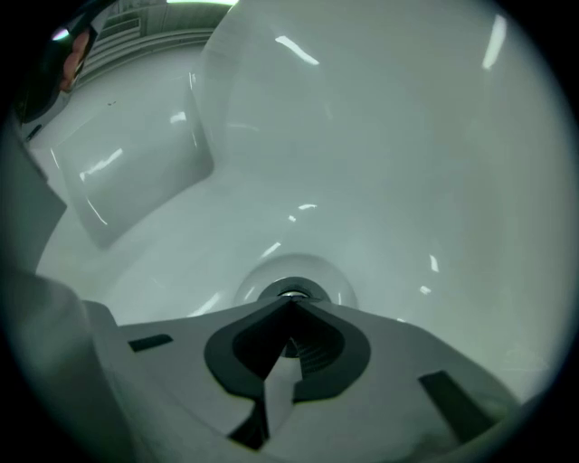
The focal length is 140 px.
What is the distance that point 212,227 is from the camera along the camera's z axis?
1.405 feet

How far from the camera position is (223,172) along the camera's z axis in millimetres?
438

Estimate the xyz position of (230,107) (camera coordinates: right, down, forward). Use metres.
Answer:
(-0.221, -0.447, 0.377)

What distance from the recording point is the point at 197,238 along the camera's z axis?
419 mm

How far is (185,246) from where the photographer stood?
0.413 metres

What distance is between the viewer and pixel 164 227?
15.18 inches

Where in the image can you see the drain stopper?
(289, 293)

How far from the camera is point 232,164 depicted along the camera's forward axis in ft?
1.429

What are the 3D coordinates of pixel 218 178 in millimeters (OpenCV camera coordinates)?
(-257, -178, 439)

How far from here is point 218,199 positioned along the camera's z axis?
43.8 centimetres

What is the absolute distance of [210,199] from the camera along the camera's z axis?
17.02 inches
